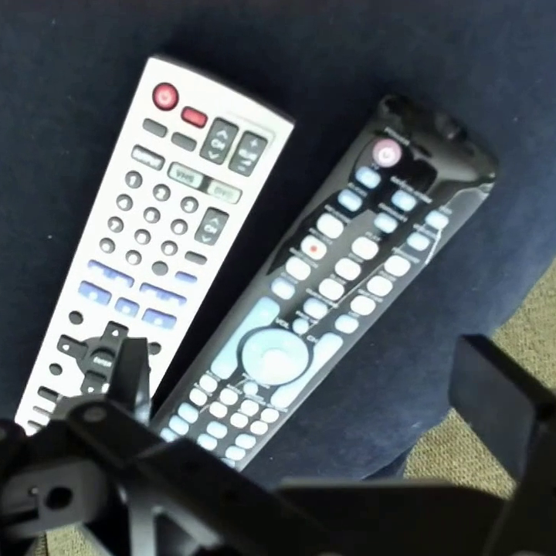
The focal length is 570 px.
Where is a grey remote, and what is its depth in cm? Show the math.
Location: (147, 251)
Opposite edges: (80, 238), (208, 290)
Size in the image = sqrt((208 - 80)**2 + (290 - 238)**2) = 138 px
Physical size ~ 5.1 cm
Distance from the camera = focal length * physical size / size in the image = 570 * 5.1 / 138 = 21.1 cm
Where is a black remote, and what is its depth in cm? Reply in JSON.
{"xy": [327, 288], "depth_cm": 20.1}
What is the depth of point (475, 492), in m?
0.094
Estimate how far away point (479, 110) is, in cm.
21.0
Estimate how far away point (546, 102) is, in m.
0.219
